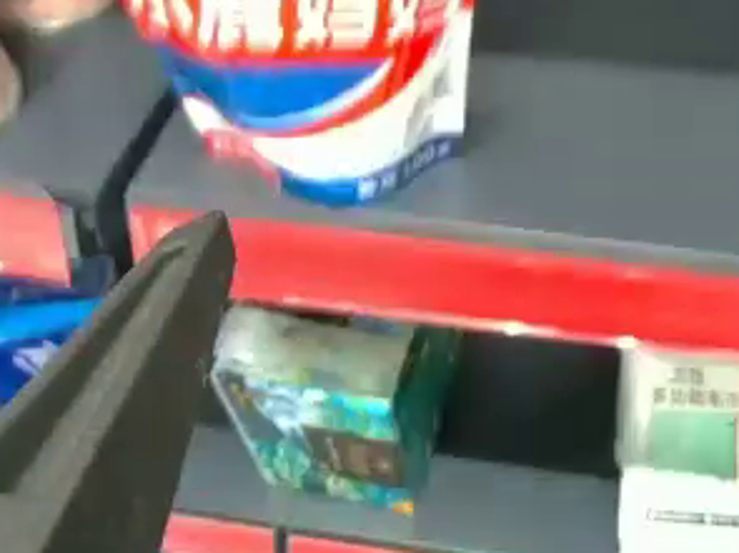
The camera sees the point at (422,276) at a depth of 0.37 m.
Of the point at (735,61) and the red-white-blue pouch at pixel (306,3), the one with the larger depth is the point at (735,61).
The point at (412,479) lies at roughly 0.65 m from the camera.
Seen from the camera, of the point at (439,183) and the point at (469,466) the further one is the point at (469,466).
The distance between the lens and the point at (599,183) is 0.38 m.
The camera depth at the point at (640,314) is 0.35 m.
Going straight from the red-white-blue pouch at pixel (306,3) to the point at (469,466) covers 0.48 m.
The distance from the point at (599,183) to the point at (412,479) is 0.35 m.
